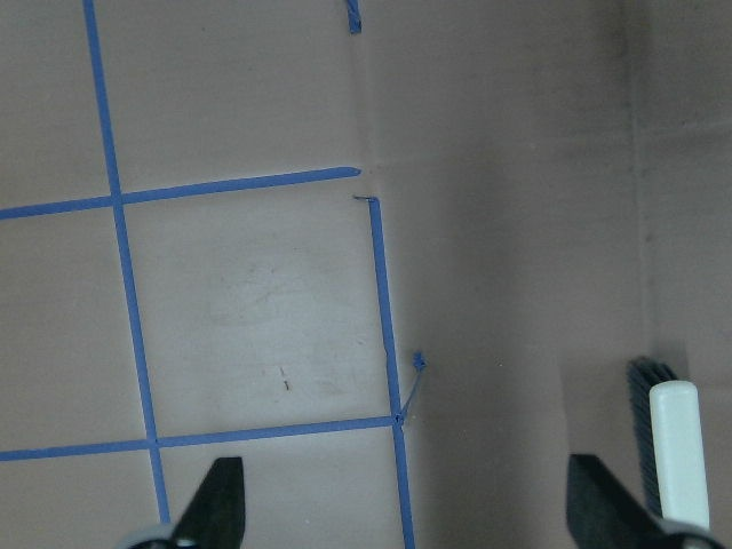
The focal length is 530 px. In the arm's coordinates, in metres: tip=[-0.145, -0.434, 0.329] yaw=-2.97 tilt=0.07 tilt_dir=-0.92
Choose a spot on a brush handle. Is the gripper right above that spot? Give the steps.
Brush handle: pixel (675, 399)
Spot straight below the gripper: (397, 319)
Offset right in the picture ≈ 0.229 m
Offset up in the picture ≈ -0.064 m
Picture right, in the arm's axes = (cos(yaw), sin(yaw)) = (cos(-2.97), sin(-2.97)) = (-0.985, -0.171)
Picture up, in the arm's axes = (-sin(yaw), cos(yaw)) = (0.171, -0.985)
Move = offset right × picture right + offset up × picture up = 0.229 × (-0.985, -0.171) + (-0.064) × (0.171, -0.985) = (-0.237, 0.024) m
Target = tip + move = (-0.145, -0.434) + (-0.237, 0.024) = (-0.382, -0.410) m
Distance to move = √((-0.237)² + 0.024²) = 0.238 m
Lined up (within 0.02 m)? 0.238 ≥ 0.02, so no
